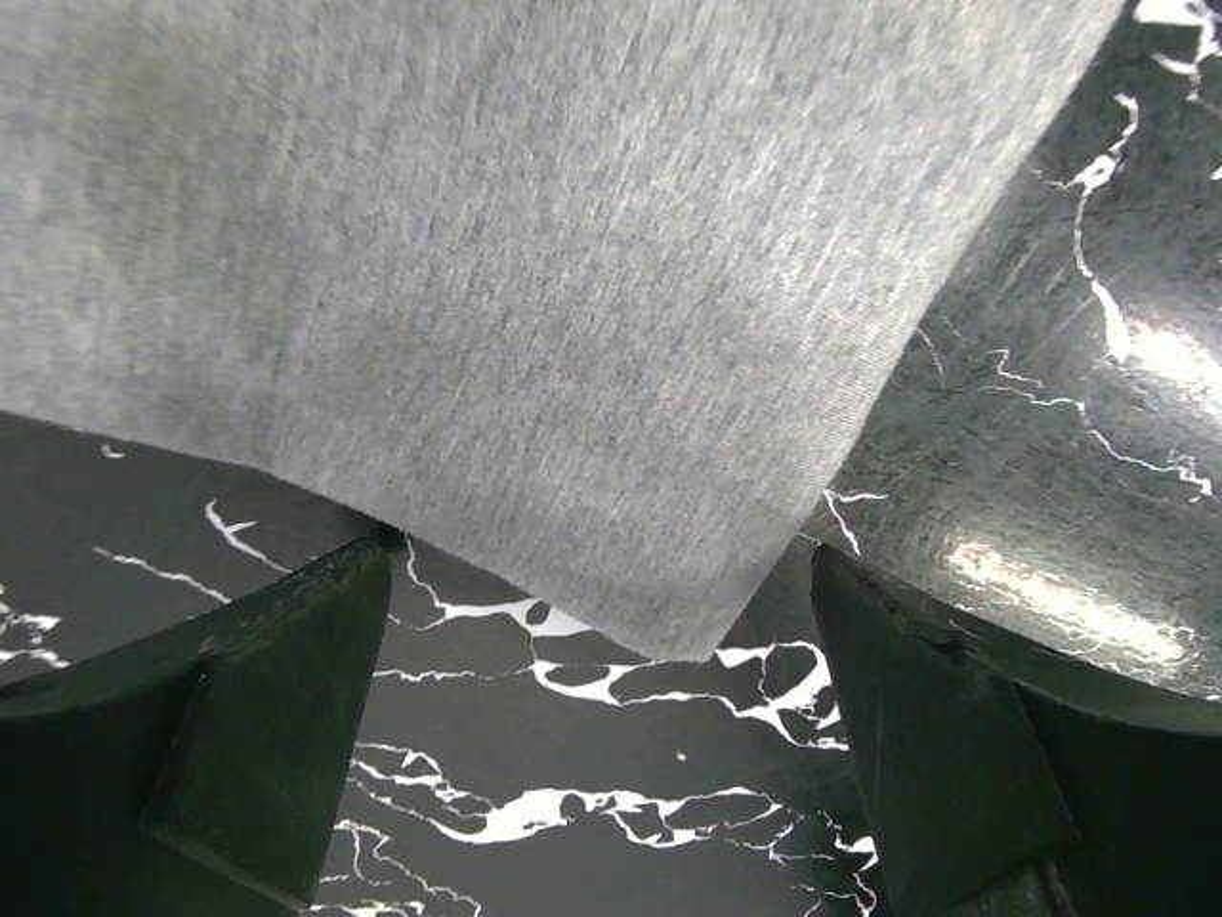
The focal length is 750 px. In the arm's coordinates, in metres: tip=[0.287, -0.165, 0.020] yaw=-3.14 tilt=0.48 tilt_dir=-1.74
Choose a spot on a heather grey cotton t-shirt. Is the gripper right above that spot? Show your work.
Heather grey cotton t-shirt: at (558, 285)
Spot straight below the gripper: (604, 562)
Error right in the image ≈ -0.008 m
Error up in the image ≈ 0.055 m
Image right, in the arm's axes = (cos(yaw), sin(yaw)) = (cos(-3.14), sin(-3.14)) = (-1.000, -0.002)
Image up, in the arm's axes = (-sin(yaw), cos(yaw)) = (0.002, -1.000)
Move = error right · image right + error up · image up = -0.008 · (-1.000, -0.002) + 0.055 · (0.002, -1.000) = (0.008, -0.055) m
New position = tip + move = (0.287, -0.165) + (0.008, -0.055) = (0.295, -0.220) m
Distance to move = √(0.008² + (-0.055)²) = 0.056 m
Lined up (within 0.02 m)? 0.056 ≥ 0.02, so no
